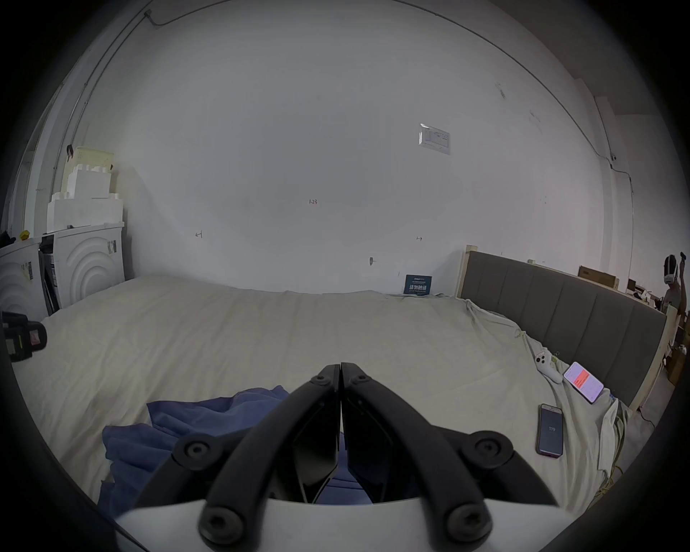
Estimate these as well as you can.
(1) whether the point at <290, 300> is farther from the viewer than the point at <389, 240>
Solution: No.
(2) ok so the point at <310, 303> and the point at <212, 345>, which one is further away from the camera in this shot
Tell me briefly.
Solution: The point at <310, 303> is deeper.
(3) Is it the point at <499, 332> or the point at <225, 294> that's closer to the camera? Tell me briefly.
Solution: Looks like the point at <499, 332>.
